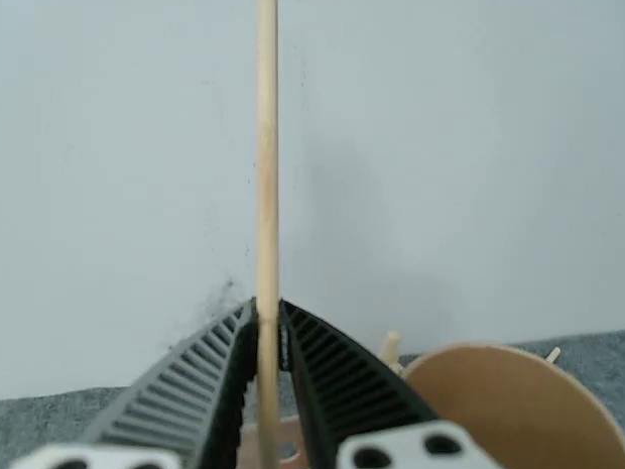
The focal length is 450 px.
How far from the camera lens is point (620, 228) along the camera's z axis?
35.8cm

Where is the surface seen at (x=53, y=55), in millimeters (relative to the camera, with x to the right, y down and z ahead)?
(-140, -96, 245)

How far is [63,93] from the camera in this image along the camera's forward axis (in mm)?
255

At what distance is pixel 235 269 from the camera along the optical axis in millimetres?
338

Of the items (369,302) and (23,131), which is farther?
(369,302)

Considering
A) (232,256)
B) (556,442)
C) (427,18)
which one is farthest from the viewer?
(232,256)

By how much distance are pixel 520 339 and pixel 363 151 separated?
0.815 feet

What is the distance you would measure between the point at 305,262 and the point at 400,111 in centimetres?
13.0

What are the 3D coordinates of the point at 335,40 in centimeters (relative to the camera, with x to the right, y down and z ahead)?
(1.3, -10.9, 25.7)

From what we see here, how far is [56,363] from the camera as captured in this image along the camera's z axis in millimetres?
359

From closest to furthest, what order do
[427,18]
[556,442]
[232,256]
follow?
[556,442]
[427,18]
[232,256]

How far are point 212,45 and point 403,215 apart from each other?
0.558 feet

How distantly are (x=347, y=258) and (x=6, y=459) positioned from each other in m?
0.28

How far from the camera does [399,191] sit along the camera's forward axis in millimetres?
317

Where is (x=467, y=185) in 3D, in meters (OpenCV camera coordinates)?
(0.108, -0.034, 0.320)

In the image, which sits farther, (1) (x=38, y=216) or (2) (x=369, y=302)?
(2) (x=369, y=302)

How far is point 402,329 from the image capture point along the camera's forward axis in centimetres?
40.0

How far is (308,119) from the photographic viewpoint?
0.920 ft

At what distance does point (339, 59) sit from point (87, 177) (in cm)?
17.0

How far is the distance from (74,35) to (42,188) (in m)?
0.10

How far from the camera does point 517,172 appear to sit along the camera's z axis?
31.8cm

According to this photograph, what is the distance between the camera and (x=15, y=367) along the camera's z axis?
0.36 m

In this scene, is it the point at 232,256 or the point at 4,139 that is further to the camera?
the point at 232,256
